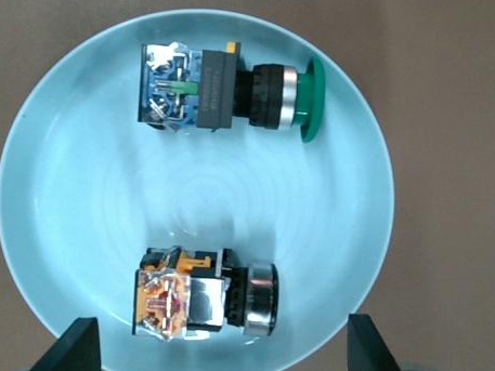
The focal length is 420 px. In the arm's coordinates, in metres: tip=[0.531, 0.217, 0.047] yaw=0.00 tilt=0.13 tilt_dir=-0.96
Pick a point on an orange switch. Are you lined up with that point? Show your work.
Orange switch: at (204, 293)
Where the gripper would land: (225, 288)
Gap right in the picture ≈ -0.010 m
Gap up in the picture ≈ -0.002 m
Picture right, in the arm's axes = (cos(yaw), sin(yaw)) = (cos(0.00), sin(0.00)) = (1.000, 0.000)
Picture up, in the arm's axes = (-sin(yaw), cos(yaw)) = (0.000, 1.000)
Move = gap right × picture right + gap up × picture up = -0.010 × (1.000, 0.000) + (-0.002) × (0.000, 1.000) = (-0.010, -0.002) m
New position = tip + move = (0.531, 0.217) + (-0.010, -0.002) = (0.521, 0.215) m
Length of the move = √((-0.010)² + (-0.002)²) = 0.010 m
Lined up (within 0.02 m)? 0.010 < 0.02, so yes
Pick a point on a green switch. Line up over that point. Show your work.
Green switch: at (228, 92)
Where the gripper would land: (225, 288)
Gap right in the picture ≈ 0.004 m
Gap up in the picture ≈ 0.089 m
Picture right, in the arm's axes = (cos(yaw), sin(yaw)) = (cos(0.00), sin(0.00)) = (1.000, 0.000)
Picture up, in the arm's axes = (-sin(yaw), cos(yaw)) = (0.000, 1.000)
Move = gap right × picture right + gap up × picture up = 0.004 × (1.000, 0.000) + 0.089 × (0.000, 1.000) = (0.004, 0.089) m
New position = tip + move = (0.531, 0.217) + (0.004, 0.089) = (0.535, 0.306) m
Length of the move = √(0.004² + 0.089²) = 0.089 m
Lined up before the move (within 0.02 m)? 0.089 ≥ 0.02, so no
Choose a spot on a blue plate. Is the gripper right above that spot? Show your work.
Blue plate: at (54, 259)
Where the gripper would land: (225, 288)
Gap right in the picture ≈ -0.085 m
Gap up in the picture ≈ 0.009 m
Picture right, in the arm's axes = (cos(yaw), sin(yaw)) = (cos(0.00), sin(0.00)) = (1.000, 0.000)
Picture up, in the arm's axes = (-sin(yaw), cos(yaw)) = (0.000, 1.000)
Move = gap right × picture right + gap up × picture up = -0.085 × (1.000, 0.000) + 0.009 × (0.000, 1.000) = (-0.085, 0.009) m
New position = tip + move = (0.531, 0.217) + (-0.085, 0.009) = (0.446, 0.226) m
Length of the move = √((-0.085)² + 0.009²) = 0.085 m
Lined up (within 0.02 m)? 0.085 ≥ 0.02, so no
